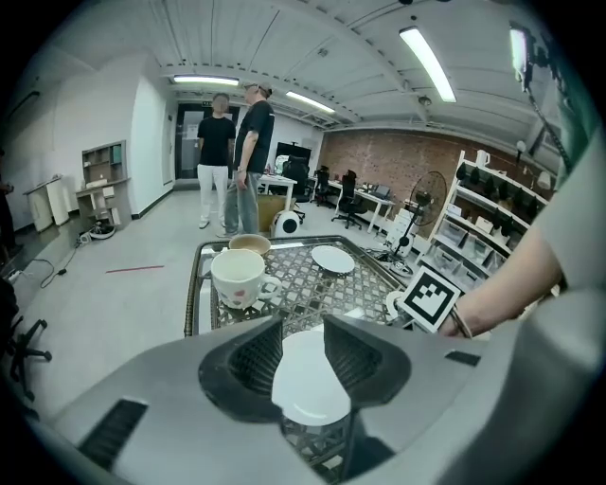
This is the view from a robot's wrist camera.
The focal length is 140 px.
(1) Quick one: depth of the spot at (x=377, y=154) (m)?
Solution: 3.06 metres.
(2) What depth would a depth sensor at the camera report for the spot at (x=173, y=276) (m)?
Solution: 1.04 metres.
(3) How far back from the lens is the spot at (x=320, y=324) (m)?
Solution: 0.29 metres.
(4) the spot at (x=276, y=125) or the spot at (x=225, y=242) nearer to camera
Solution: The spot at (x=225, y=242).
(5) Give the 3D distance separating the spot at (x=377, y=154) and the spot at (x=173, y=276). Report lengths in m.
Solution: 4.57 metres.
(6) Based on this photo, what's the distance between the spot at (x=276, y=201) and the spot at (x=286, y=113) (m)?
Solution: 3.87 metres.
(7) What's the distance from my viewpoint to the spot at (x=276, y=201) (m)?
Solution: 1.87 metres.
